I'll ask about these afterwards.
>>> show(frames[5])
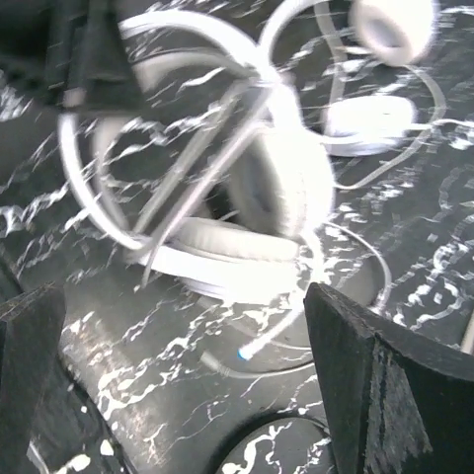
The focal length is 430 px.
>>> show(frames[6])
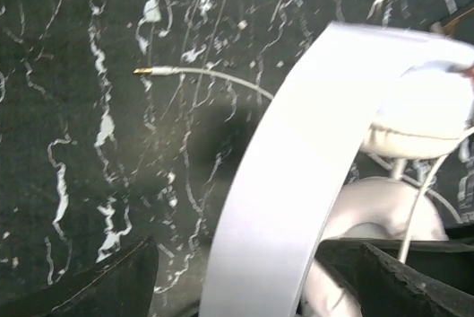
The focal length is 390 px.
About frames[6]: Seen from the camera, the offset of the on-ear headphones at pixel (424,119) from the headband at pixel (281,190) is 54 mm to the right, 27 mm up and 27 mm forward.
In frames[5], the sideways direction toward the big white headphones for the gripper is right.
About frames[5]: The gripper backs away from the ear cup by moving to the left.
